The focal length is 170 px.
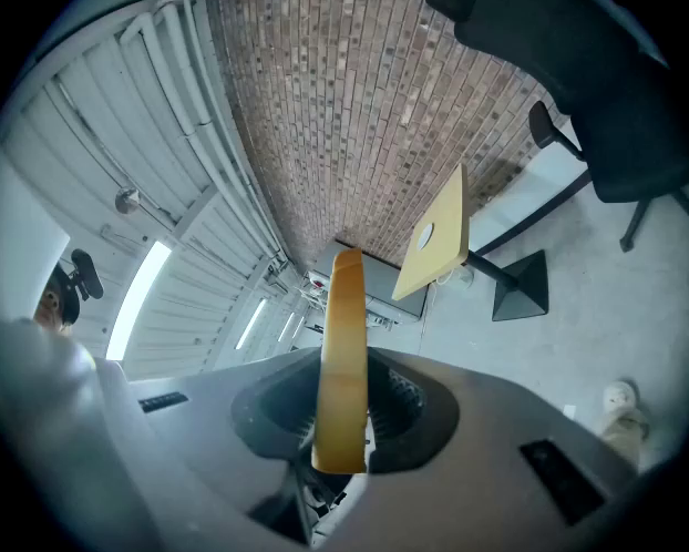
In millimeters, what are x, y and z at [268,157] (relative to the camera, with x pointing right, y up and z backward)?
(-779, 1204, -1408)

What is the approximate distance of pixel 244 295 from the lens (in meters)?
3.299

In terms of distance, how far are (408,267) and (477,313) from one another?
31.71 inches

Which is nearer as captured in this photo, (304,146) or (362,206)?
(304,146)

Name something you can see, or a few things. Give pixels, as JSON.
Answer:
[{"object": "bread", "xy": [346, 346]}]

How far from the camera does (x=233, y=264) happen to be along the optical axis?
272.8 cm

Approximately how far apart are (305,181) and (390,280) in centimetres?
160.8

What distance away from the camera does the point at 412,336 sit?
2144 mm

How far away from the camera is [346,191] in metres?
1.466

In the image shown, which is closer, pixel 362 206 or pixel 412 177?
pixel 412 177

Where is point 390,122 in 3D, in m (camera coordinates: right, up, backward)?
(0.278, 0.922, -0.771)

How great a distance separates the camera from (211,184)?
1.575m

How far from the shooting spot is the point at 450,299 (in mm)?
1614

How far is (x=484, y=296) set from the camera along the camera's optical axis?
113.1 centimetres

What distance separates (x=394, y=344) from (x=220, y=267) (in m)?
3.180

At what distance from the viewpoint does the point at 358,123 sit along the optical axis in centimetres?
85.0

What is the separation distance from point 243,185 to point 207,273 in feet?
4.905

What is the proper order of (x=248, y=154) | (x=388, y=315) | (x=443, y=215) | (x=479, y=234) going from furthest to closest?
(x=388, y=315) → (x=248, y=154) → (x=479, y=234) → (x=443, y=215)
